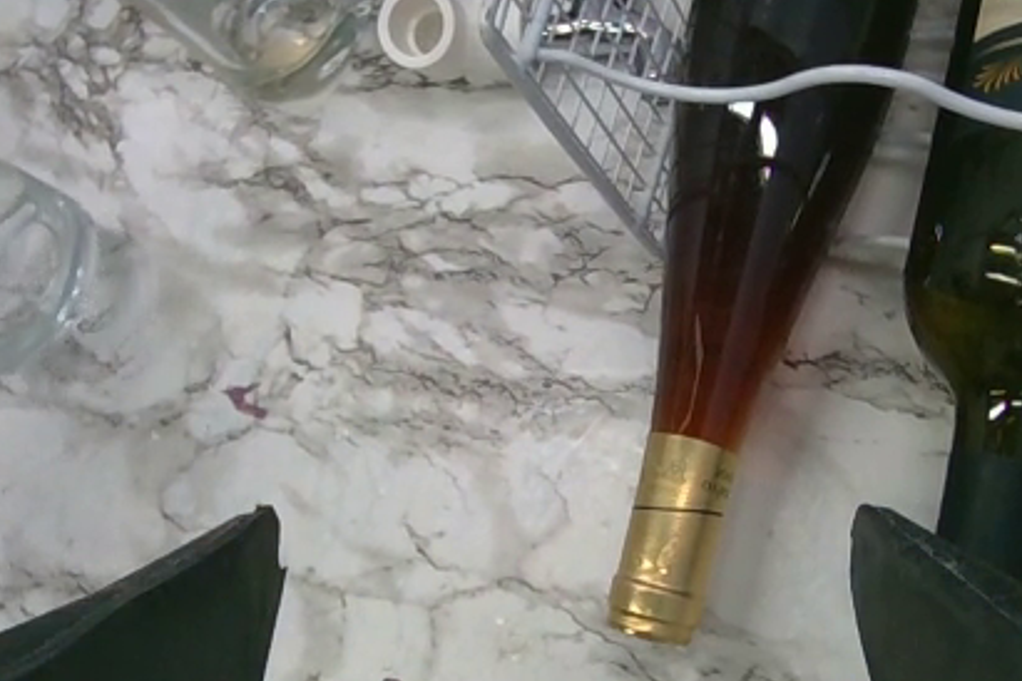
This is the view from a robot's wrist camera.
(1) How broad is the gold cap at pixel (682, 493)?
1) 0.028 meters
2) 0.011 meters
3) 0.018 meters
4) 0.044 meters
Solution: 1) 0.028 meters
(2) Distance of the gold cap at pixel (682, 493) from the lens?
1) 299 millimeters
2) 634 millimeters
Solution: 1) 299 millimeters
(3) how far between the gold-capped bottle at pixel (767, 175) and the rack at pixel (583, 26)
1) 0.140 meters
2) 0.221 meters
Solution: 1) 0.140 meters
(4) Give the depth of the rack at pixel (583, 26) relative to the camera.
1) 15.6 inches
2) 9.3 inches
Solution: 1) 15.6 inches
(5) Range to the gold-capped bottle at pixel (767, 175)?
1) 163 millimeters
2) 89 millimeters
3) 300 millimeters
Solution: 3) 300 millimeters
